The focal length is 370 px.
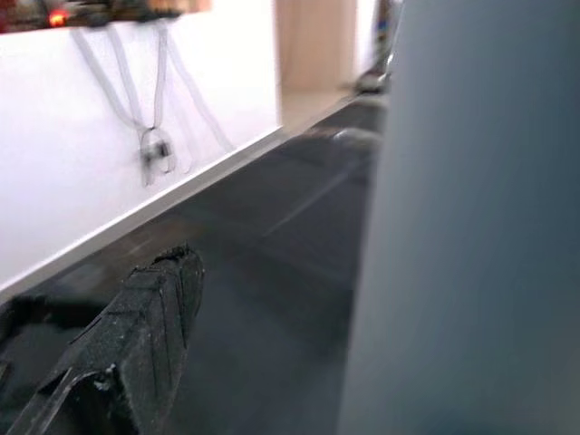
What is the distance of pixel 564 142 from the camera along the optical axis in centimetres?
6.2

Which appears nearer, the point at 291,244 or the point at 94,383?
the point at 94,383

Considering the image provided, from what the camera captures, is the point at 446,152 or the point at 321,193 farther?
the point at 321,193

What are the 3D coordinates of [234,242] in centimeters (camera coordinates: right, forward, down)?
(-6.6, 42.1, 3.2)

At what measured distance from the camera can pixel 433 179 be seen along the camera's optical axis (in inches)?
2.63

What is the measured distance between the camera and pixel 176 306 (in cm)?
8.3

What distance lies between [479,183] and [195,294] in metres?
0.069

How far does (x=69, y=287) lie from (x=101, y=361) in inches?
13.84

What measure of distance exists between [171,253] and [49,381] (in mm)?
40

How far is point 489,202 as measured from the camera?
63 millimetres

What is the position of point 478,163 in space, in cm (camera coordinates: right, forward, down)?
(3.3, 6.4, -0.9)

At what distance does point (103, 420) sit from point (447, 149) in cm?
7.7

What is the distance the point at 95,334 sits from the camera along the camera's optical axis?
6.6 centimetres

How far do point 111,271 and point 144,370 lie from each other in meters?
0.351

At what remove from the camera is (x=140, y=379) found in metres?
0.066

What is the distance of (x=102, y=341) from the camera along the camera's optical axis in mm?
64

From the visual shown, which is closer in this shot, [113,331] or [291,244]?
[113,331]

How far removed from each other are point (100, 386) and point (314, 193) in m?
0.467

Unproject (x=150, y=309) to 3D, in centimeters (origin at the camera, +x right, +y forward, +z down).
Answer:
(-2.8, 7.2, 1.9)

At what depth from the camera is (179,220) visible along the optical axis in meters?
0.459

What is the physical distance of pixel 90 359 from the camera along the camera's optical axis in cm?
6.1
